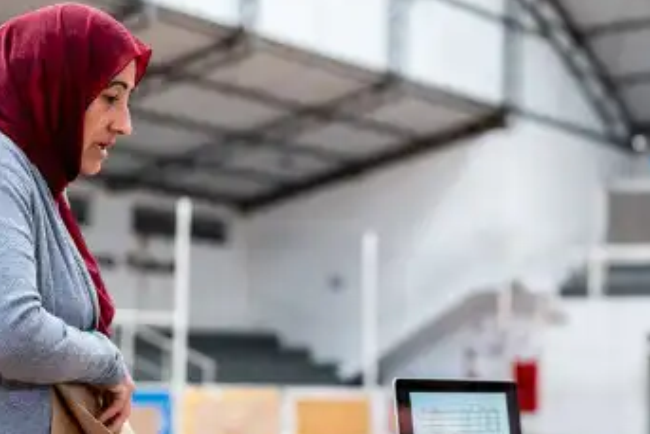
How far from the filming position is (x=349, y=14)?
73.5ft

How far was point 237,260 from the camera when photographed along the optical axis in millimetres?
29926

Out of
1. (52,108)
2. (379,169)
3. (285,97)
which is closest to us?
(52,108)

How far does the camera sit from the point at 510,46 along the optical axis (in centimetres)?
2584

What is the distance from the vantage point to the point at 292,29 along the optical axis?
21359mm

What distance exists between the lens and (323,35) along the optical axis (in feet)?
71.8

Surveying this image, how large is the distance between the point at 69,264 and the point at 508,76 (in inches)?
943

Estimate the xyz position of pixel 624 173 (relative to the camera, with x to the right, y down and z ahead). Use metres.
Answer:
(6.38, -0.93, 29.05)

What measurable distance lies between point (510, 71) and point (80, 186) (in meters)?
8.35

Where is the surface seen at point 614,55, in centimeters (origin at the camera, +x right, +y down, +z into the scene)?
(573, -318, 2691)

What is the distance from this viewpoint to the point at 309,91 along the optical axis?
23451 mm

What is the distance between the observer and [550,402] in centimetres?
2547

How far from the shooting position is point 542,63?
26680mm

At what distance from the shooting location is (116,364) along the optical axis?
7.57 feet

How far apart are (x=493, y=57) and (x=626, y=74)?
3434mm

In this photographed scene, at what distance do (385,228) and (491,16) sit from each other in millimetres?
5023

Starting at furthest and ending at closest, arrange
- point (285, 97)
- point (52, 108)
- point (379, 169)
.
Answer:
point (379, 169)
point (285, 97)
point (52, 108)

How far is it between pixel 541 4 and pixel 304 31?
6.49m

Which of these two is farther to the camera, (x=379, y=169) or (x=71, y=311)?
(x=379, y=169)

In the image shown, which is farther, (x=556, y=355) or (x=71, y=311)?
(x=556, y=355)

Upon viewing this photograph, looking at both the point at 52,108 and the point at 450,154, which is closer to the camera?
the point at 52,108

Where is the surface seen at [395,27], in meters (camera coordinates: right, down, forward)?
(1.19, -3.21, 23.24)

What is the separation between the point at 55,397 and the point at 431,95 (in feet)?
73.2
